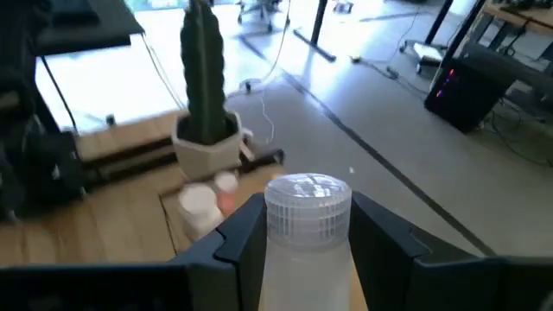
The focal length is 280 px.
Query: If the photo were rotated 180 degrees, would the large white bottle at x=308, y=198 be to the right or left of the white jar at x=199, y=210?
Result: Left
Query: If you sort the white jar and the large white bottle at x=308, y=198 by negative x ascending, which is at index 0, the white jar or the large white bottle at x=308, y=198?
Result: The large white bottle
